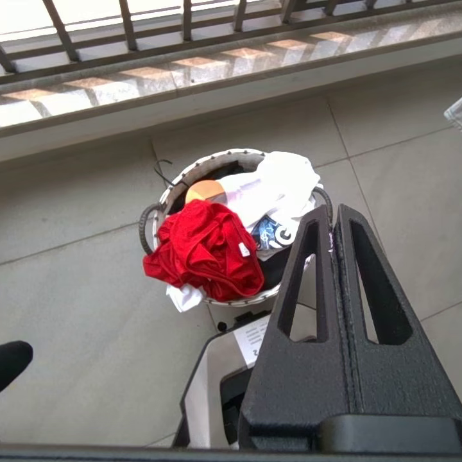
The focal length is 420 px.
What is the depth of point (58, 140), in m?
1.112
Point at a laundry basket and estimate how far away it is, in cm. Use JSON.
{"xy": [247, 158], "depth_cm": 100.6}
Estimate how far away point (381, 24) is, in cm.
124.0
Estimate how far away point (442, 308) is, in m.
1.491
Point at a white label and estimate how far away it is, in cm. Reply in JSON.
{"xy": [250, 334], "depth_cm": 104.2}
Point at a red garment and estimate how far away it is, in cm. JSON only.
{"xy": [199, 258], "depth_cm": 84.6}
